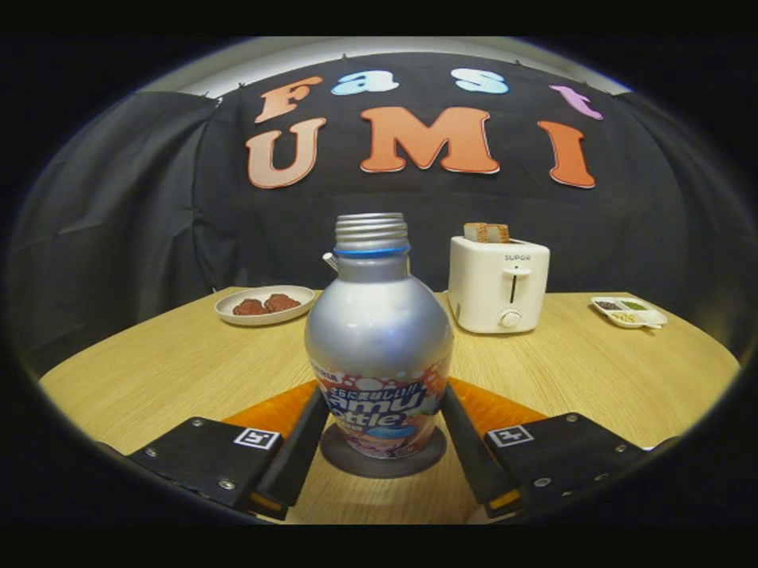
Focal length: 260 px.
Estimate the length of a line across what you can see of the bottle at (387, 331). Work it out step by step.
Physical span: about 6.0 cm
Edges: (310, 358), (445, 311)
Span in the image = sqrt((445 - 310)^2 + (358 - 311)^2) = 143 px
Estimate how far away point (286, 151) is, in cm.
76.7
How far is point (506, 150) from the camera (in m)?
0.57
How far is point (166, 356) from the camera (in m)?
0.33
